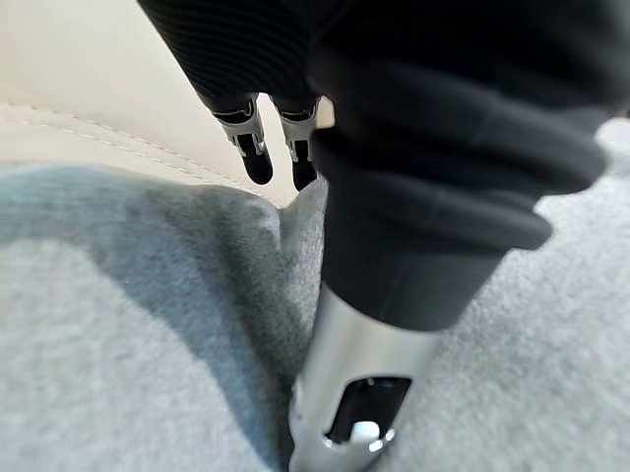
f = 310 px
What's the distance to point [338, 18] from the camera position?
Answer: 0.048 m
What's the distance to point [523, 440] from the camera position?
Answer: 0.060 m
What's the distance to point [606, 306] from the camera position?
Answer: 0.073 m
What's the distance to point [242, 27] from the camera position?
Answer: 0.073 m
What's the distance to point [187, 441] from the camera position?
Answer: 0.061 m
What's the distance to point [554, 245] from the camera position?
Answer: 0.087 m
